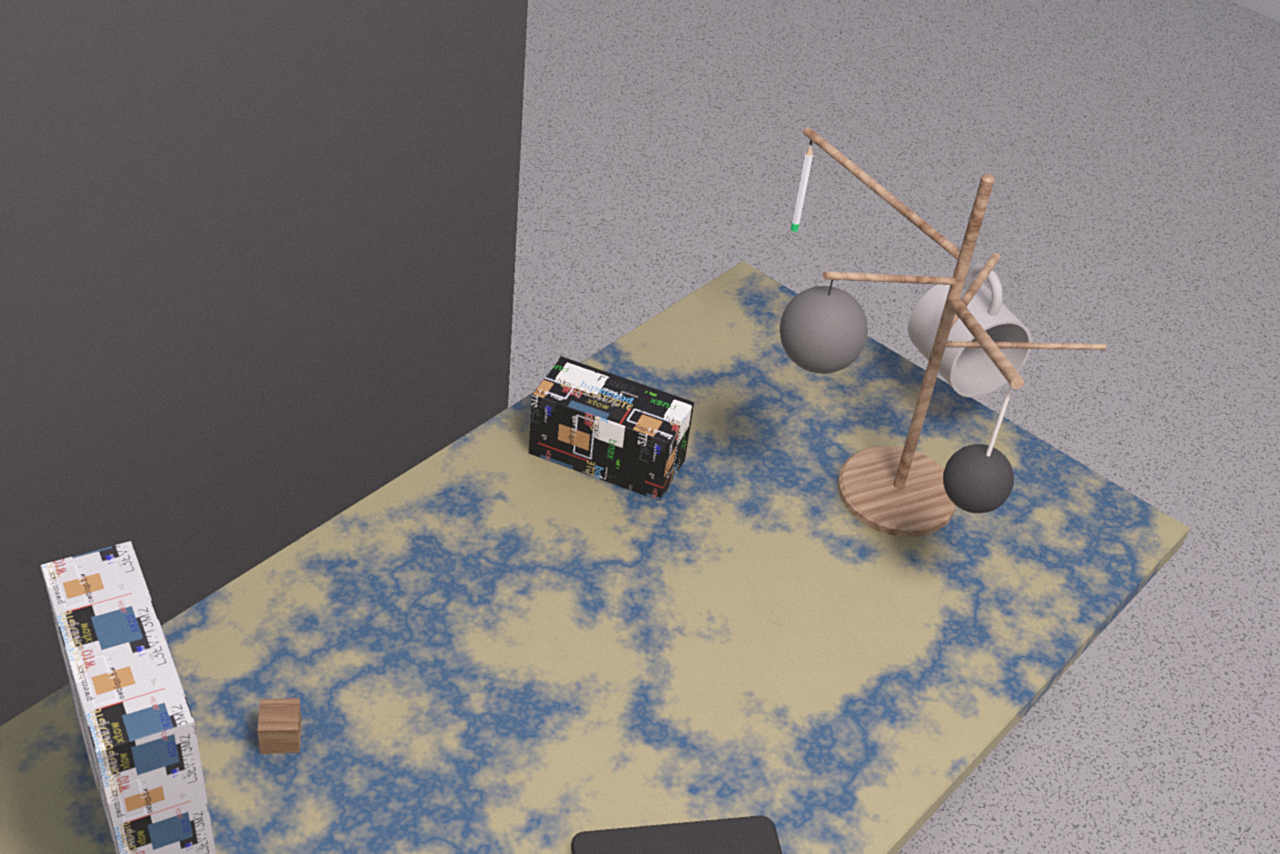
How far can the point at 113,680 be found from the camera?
1008 mm

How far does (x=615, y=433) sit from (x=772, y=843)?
409mm

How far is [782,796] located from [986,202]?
50.1 centimetres

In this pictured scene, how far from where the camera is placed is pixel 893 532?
145.1 cm

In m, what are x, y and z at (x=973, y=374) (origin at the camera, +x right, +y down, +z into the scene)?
(0.325, -0.051, 1.530)

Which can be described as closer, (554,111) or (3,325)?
(3,325)

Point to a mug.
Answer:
(972, 361)

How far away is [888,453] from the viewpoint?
4.981 ft

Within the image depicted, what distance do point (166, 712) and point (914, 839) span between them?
46.49 inches

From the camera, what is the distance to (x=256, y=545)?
1957 millimetres

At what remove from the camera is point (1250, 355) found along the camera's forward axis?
2715 millimetres

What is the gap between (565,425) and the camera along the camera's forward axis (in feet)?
4.75

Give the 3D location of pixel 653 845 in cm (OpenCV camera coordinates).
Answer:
(1.0, 31.5, 118.1)

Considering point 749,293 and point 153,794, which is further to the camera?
point 749,293

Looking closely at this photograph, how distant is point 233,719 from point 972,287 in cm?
73.3

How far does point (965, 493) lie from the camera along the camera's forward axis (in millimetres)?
1256

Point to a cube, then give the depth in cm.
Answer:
[279, 726], 120.2 cm

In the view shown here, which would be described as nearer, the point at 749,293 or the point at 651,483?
the point at 651,483

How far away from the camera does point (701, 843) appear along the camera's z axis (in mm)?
1187
